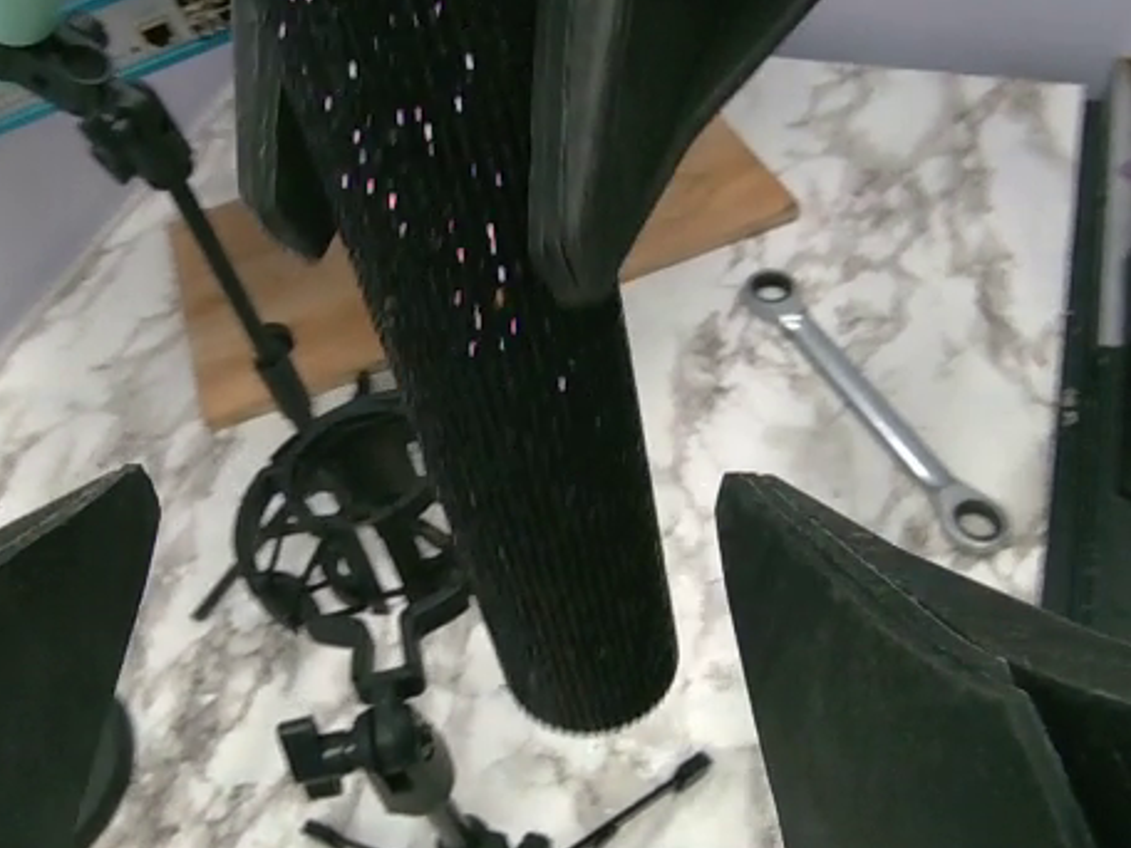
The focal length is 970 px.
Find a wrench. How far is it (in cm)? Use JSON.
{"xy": [975, 521], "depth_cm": 52.6}
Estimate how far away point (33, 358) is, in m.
0.73
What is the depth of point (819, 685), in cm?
10.6
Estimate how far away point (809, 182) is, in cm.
71.6
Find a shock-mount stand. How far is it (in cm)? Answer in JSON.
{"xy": [341, 484], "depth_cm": 31.5}
